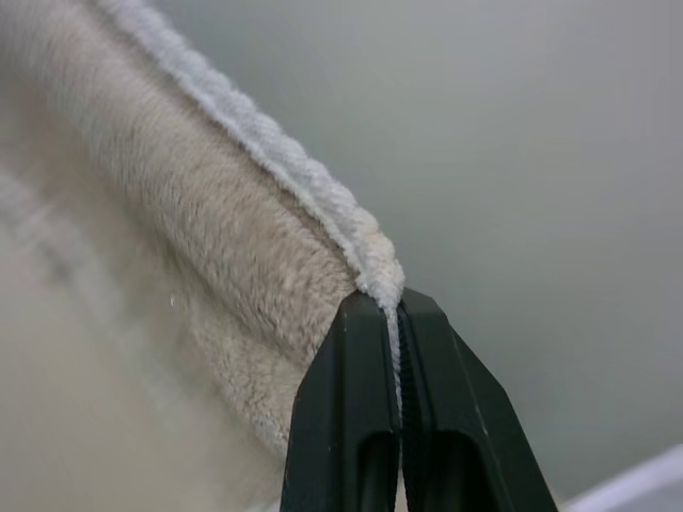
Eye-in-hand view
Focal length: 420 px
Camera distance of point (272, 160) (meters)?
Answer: 0.101 meters
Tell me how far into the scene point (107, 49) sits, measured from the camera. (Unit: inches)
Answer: 4.7 inches
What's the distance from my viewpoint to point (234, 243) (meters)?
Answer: 0.106 meters
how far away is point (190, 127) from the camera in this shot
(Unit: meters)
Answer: 0.110 meters
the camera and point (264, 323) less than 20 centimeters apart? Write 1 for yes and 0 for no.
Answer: 1
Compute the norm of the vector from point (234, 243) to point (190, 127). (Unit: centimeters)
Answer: 3.4 centimeters
